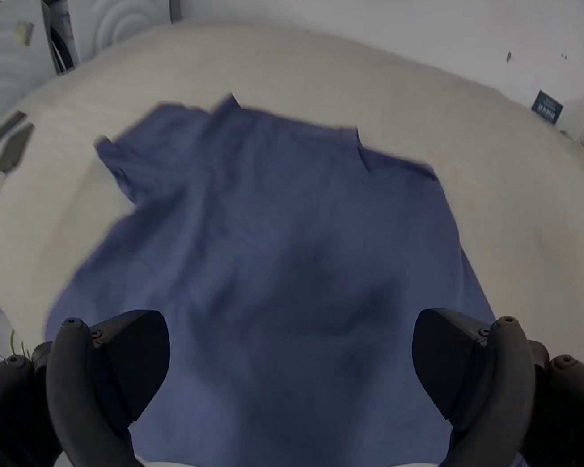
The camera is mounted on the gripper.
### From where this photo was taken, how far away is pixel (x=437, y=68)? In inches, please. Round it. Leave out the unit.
28

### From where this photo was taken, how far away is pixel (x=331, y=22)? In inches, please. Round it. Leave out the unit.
31

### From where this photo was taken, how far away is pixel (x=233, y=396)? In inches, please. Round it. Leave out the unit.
6

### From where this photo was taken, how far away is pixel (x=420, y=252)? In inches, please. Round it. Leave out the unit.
10

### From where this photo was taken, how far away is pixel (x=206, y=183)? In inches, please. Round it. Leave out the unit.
10

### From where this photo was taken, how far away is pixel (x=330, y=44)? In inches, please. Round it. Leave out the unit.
27

